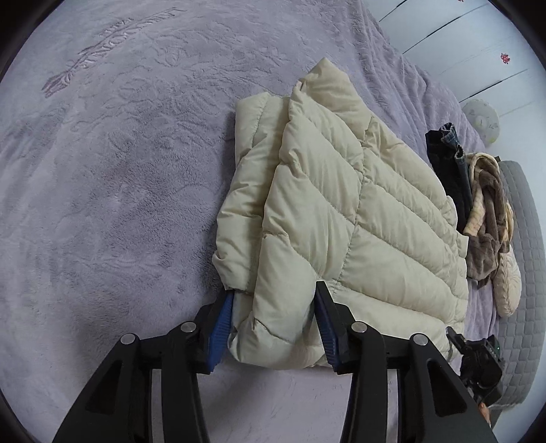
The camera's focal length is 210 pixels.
[request] What is the distance between the camera and the point at (334, 264) (metres)?
[reply] 0.126 metres
[request] Where in the image do you see a cream puffer jacket, and how far from the camera (in metres)?
[reply] (341, 221), 0.129 metres
[request] Need the camera-distance difference: the point at (211, 67) minus the point at (217, 371). [metres]
[reply] 0.042 metres
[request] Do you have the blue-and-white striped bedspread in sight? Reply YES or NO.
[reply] NO
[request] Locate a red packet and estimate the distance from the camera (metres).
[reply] not in this picture
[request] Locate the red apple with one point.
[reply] no red apple visible
